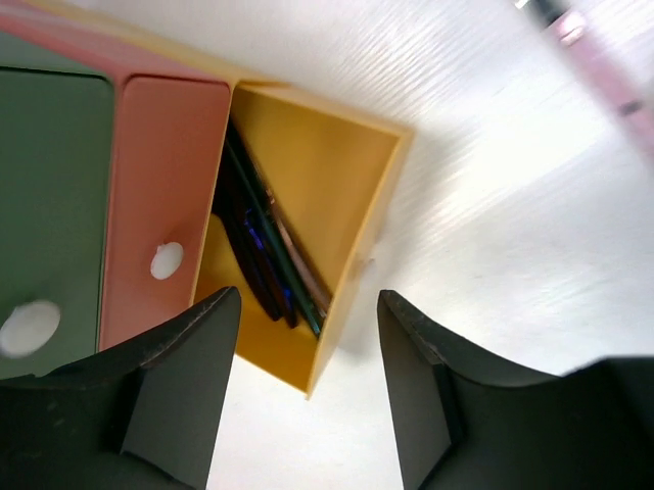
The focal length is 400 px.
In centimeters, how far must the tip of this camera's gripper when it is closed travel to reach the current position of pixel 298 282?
15.6

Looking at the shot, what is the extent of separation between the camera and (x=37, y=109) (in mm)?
131

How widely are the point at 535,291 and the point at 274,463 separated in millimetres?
302

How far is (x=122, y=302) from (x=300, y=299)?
0.137 metres

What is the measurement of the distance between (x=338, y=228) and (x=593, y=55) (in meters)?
0.180

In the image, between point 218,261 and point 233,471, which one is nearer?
point 218,261

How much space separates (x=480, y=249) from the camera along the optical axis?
263 millimetres

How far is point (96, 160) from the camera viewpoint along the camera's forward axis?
6.15 inches

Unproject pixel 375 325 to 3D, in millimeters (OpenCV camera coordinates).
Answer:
(41, 57, 310)

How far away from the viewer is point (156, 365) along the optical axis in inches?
3.08

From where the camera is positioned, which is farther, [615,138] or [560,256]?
[560,256]

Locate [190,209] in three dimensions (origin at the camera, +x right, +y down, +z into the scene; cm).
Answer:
(-7.3, -2.3, 22.1)

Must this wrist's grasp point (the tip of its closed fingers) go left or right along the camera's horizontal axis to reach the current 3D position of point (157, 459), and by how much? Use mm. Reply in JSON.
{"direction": "left", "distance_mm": 27}

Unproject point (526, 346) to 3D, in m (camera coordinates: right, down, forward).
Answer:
(0.140, 0.065, 0.271)

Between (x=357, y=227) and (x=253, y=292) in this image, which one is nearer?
(x=357, y=227)

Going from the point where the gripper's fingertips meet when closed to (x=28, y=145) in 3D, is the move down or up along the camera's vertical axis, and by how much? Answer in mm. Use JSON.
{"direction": "up", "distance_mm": 53}

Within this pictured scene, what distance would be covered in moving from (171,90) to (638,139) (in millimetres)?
240

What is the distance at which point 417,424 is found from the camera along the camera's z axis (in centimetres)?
8.9

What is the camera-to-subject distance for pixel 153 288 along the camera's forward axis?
0.712 ft

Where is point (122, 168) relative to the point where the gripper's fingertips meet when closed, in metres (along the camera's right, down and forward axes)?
(-0.079, -0.052, 0.017)

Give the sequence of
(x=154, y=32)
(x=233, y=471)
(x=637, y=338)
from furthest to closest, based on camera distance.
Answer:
(x=233, y=471) → (x=154, y=32) → (x=637, y=338)

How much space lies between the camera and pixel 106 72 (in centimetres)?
14.6

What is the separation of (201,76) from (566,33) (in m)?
0.194

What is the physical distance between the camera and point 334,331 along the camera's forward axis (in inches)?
11.77

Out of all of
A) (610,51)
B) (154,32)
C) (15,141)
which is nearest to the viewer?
(15,141)

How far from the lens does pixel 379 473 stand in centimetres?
35.2

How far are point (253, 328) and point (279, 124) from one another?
159 mm
